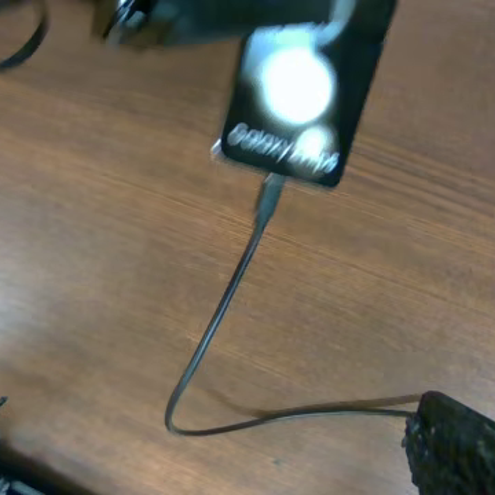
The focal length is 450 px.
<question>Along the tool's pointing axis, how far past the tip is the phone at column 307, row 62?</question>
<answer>158 millimeters along the approach axis.</answer>
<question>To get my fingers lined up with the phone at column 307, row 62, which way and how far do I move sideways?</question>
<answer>49 millimeters right or so.</answer>
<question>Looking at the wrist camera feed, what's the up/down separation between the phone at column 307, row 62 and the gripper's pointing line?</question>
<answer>Estimate: 63 millimeters up.</answer>
